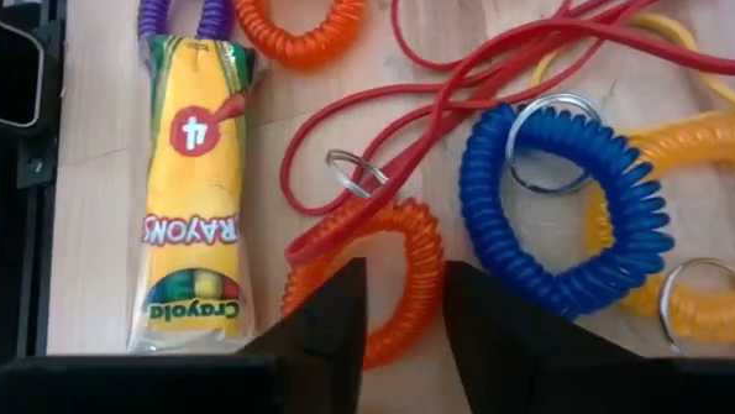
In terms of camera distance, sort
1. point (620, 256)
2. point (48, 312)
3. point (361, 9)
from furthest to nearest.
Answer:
point (48, 312)
point (361, 9)
point (620, 256)

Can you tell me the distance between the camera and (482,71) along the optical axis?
0.11m

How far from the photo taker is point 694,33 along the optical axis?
9.6cm

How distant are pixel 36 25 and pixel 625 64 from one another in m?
0.24

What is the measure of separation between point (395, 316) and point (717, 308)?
0.07 meters

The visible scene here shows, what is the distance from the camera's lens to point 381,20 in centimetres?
12.5

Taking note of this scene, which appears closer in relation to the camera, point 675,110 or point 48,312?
point 675,110

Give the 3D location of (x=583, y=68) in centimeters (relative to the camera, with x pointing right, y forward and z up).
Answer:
(5.6, 10.3, 3.6)

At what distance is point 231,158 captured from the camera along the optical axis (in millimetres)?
116

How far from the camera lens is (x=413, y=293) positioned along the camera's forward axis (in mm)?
102

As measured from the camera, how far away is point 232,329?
0.11 metres

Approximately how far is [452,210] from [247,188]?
6.8cm

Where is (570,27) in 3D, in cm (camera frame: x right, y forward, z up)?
(5.1, 10.1, 4.6)

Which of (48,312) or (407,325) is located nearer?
(407,325)

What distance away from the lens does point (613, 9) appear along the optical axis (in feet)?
0.33

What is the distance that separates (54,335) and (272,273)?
4.11 inches

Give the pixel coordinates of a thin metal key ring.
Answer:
(353,176)

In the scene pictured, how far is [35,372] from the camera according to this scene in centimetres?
3.5
